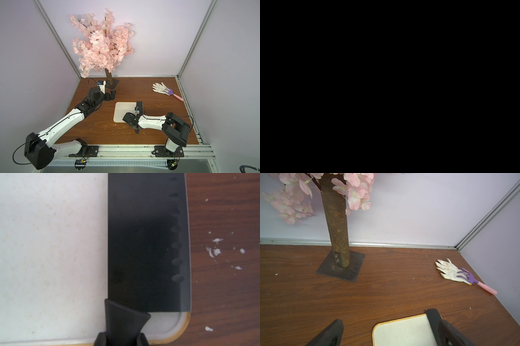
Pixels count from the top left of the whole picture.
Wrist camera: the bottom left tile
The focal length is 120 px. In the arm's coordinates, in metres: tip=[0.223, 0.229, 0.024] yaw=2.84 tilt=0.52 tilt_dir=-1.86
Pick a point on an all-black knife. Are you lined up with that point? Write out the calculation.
All-black knife: pixel (144, 246)
Spot straight below the gripper: (116, 335)
Error right in the picture ≈ 0.023 m
Error up in the picture ≈ 0.069 m
Picture right, in the arm's axes = (cos(yaw), sin(yaw)) = (cos(2.84), sin(2.84)) = (-0.955, 0.297)
Picture up, in the arm's axes = (-sin(yaw), cos(yaw)) = (-0.297, -0.955)
Move = error right * picture right + error up * picture up = 0.023 * (-0.955, 0.297) + 0.069 * (-0.297, -0.955) = (-0.042, -0.059) m
New position = tip + move = (0.223, 0.229) + (-0.042, -0.059) = (0.181, 0.170) m
Distance to move = sqrt((-0.042)^2 + (-0.059)^2) = 0.072 m
Lined up (within 0.02 m)? 0.072 >= 0.02, so no
